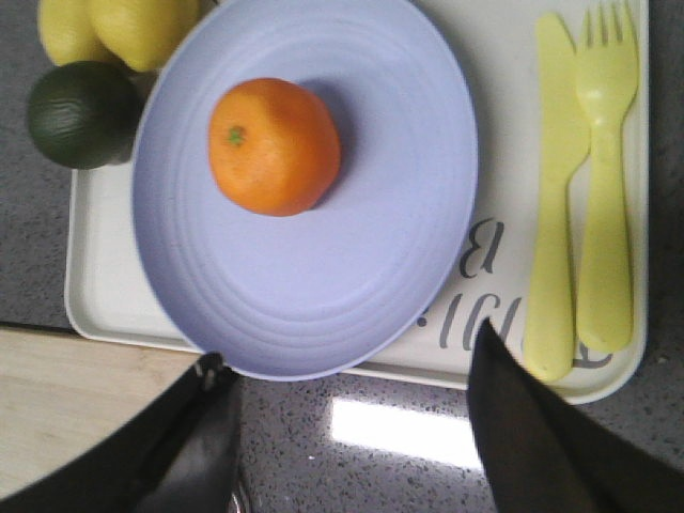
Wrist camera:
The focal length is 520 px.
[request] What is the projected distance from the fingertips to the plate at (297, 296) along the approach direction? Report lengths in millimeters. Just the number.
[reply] 184
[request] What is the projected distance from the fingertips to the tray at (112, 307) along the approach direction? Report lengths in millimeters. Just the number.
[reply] 244
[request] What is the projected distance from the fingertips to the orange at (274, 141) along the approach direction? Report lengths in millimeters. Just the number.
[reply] 154
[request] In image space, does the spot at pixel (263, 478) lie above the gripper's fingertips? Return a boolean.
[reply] false
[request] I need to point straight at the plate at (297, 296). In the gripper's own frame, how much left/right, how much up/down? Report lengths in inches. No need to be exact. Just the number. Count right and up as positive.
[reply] [-1, -3]
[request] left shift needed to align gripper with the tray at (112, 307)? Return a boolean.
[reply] true
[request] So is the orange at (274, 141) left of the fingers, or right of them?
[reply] left
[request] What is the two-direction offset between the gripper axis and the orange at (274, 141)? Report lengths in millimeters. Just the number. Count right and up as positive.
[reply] [-35, 29]
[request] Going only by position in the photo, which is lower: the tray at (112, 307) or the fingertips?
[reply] the fingertips
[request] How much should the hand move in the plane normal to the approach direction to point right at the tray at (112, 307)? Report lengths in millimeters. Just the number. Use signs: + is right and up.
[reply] [-168, -106]
